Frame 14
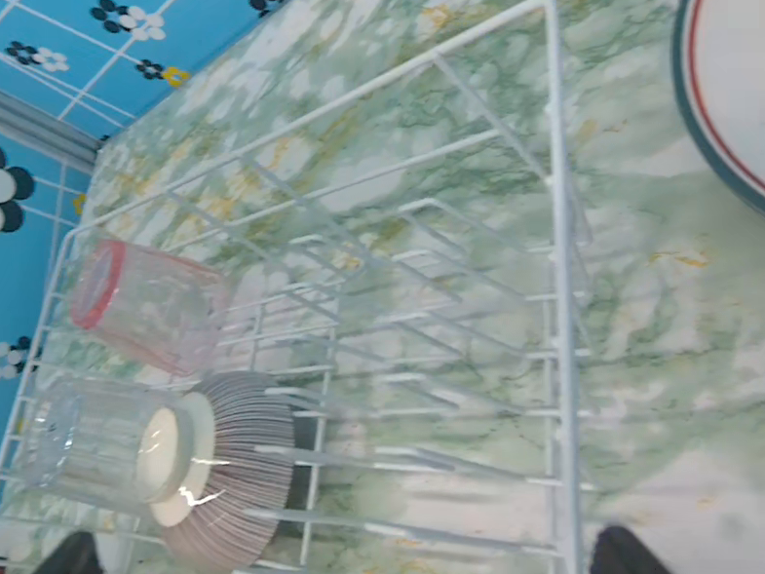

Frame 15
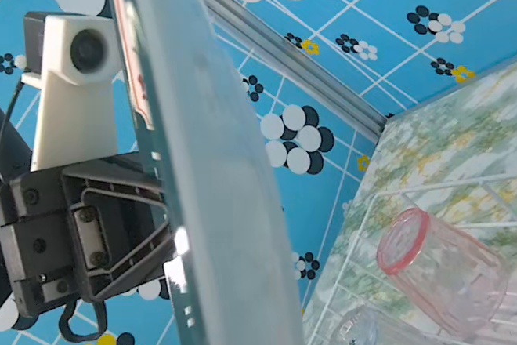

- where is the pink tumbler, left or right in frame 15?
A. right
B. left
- A
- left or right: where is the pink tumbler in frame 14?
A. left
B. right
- A
